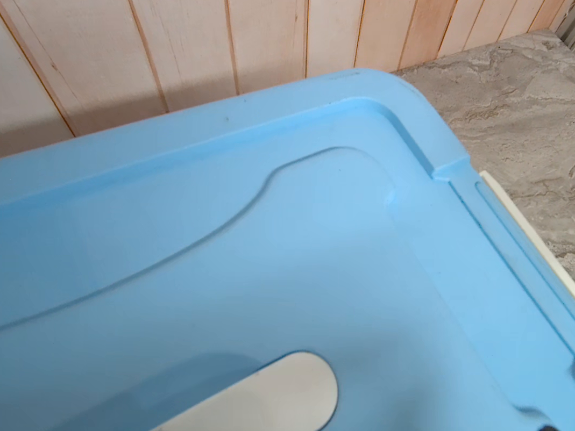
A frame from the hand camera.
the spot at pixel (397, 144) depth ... 17.0 cm
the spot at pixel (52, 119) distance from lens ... 33.7 cm
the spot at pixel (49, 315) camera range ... 13.0 cm
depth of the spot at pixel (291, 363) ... 11.9 cm
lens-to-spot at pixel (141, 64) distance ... 33.4 cm
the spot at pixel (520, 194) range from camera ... 37.5 cm
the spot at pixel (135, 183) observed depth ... 15.5 cm
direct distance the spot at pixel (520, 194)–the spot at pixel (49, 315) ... 42.2 cm
